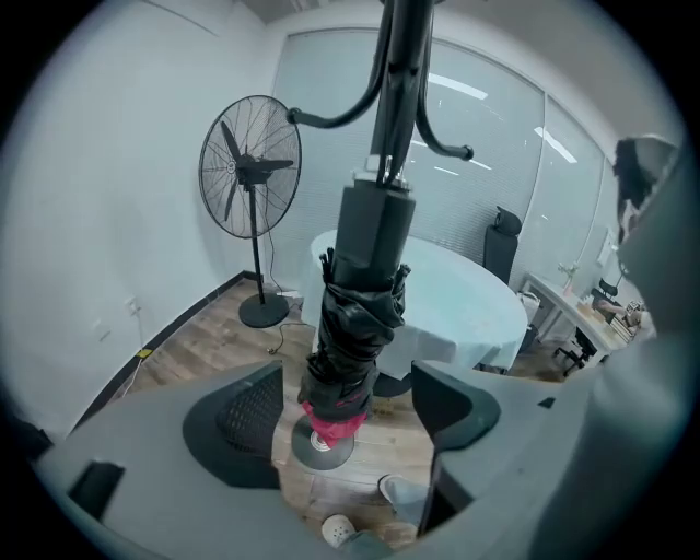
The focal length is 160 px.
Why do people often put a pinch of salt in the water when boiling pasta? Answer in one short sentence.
The salt seasons the pasta as it cooks.
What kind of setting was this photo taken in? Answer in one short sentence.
It was taken indoors, in what looks like an office.
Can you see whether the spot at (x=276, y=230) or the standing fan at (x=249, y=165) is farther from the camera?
The spot at (x=276, y=230) is farther.
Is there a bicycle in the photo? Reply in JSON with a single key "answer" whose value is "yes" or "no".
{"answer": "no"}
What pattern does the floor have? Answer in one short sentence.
The floor has a wood-grain plank pattern.
